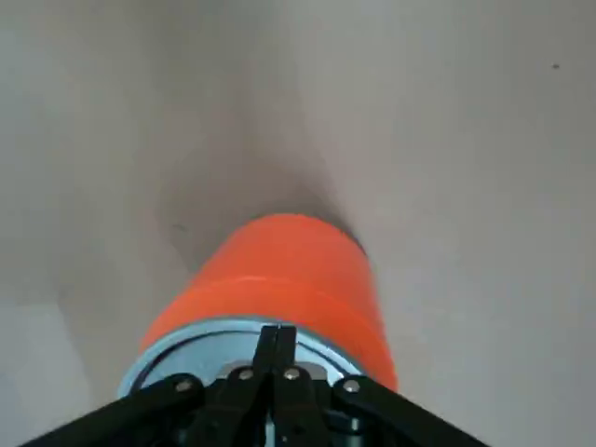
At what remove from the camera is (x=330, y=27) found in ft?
1.065

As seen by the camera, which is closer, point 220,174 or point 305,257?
point 305,257

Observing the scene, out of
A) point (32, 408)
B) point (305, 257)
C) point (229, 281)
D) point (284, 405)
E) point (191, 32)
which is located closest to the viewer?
point (284, 405)

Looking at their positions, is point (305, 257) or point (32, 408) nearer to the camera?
point (305, 257)

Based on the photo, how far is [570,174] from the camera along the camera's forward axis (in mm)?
342

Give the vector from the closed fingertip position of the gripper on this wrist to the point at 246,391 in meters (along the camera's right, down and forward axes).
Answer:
(-0.007, -0.004, -0.054)

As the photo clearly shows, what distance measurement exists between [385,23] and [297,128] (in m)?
0.121

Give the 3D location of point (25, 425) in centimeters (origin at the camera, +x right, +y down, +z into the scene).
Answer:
(-36.9, 26.5, 48.4)

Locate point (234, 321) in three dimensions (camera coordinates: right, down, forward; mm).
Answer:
(-29, 41, 160)

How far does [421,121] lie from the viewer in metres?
0.340

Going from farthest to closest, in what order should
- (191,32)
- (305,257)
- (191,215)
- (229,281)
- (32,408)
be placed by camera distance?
(32,408), (191,215), (191,32), (305,257), (229,281)

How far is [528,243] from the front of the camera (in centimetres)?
36.2

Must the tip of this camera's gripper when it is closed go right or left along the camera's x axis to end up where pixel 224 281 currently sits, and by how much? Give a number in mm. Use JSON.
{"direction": "left", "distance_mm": 33}

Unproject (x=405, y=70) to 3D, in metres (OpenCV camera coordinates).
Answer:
(0.097, -0.145, 0.330)

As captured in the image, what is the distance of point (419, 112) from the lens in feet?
1.109

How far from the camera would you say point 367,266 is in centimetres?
33.9

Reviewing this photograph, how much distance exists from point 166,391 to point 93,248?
36.0 cm

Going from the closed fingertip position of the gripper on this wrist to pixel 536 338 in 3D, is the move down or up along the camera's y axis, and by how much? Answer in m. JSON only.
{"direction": "down", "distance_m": 0.069}

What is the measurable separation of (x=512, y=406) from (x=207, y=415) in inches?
18.01

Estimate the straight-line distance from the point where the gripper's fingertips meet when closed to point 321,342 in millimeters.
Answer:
18

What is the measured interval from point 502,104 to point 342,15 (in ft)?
0.550

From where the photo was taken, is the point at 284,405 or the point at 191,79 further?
the point at 191,79

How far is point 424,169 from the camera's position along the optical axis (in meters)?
0.352

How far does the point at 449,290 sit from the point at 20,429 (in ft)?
1.917

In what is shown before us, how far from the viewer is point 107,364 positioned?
0.444 m

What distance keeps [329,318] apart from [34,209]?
1.251ft

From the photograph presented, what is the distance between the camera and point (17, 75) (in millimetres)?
359
